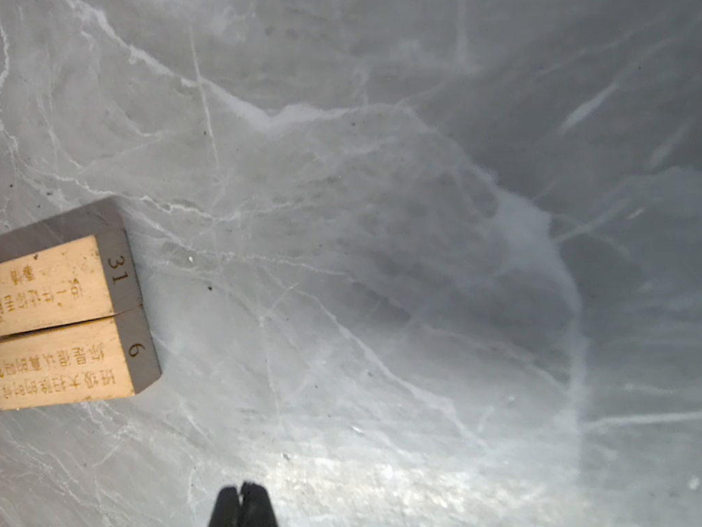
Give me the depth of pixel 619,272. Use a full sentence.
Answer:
Along the camera's viewing axis, pixel 619,272 is 0.11 meters out.
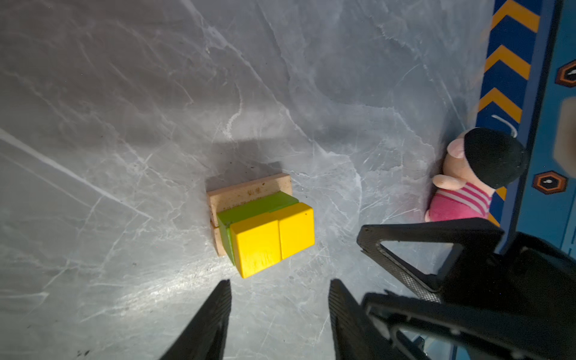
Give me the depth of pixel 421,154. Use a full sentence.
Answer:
Along the camera's viewing axis, pixel 421,154 is 0.34 meters out.
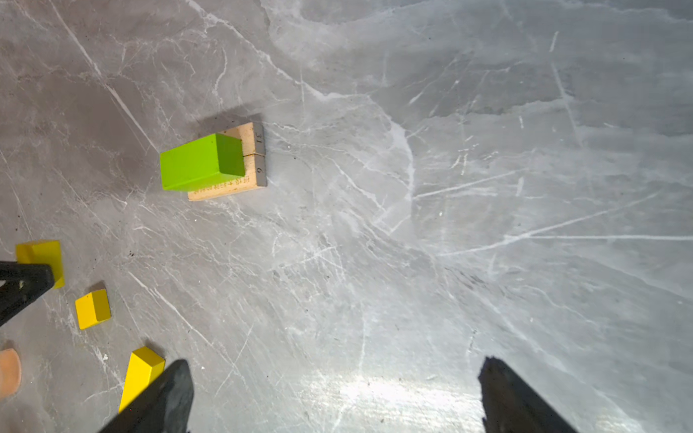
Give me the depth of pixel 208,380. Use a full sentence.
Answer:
Along the camera's viewing axis, pixel 208,380 is 0.30 meters out.
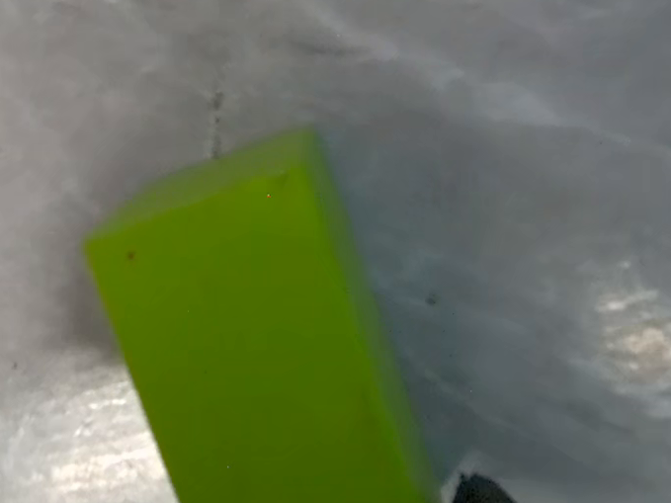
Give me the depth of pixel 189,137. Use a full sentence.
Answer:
Along the camera's viewing axis, pixel 189,137 is 0.10 meters out.
